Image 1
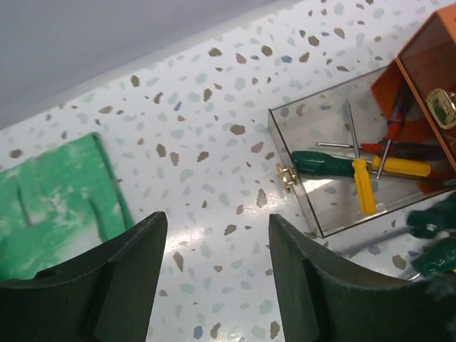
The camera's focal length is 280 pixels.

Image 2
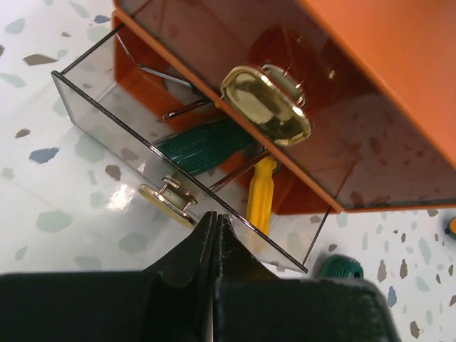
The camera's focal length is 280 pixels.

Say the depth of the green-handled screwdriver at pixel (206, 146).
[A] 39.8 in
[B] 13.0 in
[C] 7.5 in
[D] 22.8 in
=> [C] 7.5 in
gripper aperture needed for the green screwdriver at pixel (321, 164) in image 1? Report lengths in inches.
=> 1.2 in
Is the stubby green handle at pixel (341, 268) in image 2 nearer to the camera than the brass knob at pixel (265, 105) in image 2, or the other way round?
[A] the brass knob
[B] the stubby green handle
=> [A] the brass knob
